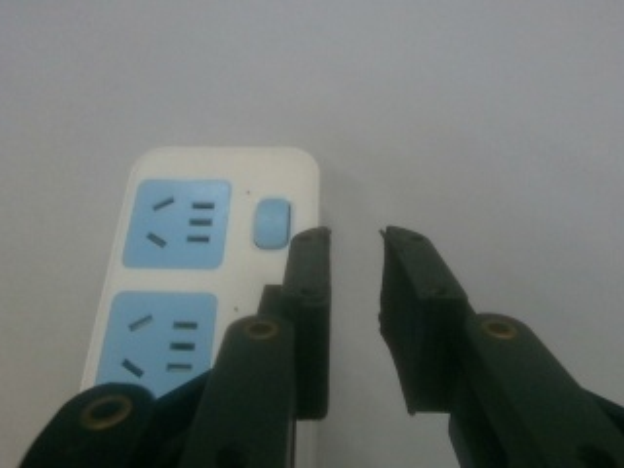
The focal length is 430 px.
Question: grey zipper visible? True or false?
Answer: false

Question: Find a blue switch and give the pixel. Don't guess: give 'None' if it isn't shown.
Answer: (x=270, y=223)

